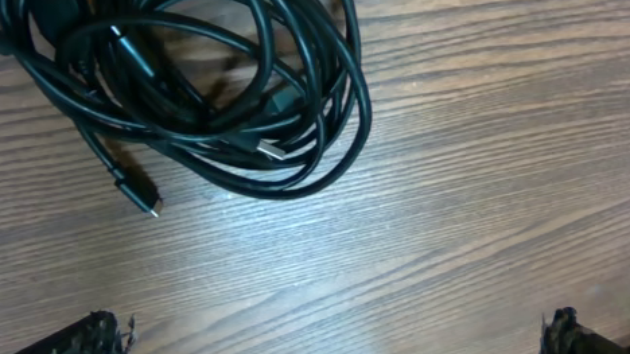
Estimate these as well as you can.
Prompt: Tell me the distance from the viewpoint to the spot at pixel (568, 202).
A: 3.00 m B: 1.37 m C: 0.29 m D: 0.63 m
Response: C

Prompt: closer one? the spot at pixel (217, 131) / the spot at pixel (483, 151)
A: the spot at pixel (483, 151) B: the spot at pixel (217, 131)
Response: B

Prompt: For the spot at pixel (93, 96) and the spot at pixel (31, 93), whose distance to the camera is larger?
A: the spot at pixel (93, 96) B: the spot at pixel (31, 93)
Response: B

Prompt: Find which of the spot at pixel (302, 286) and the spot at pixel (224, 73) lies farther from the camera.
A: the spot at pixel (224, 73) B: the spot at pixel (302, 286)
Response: B

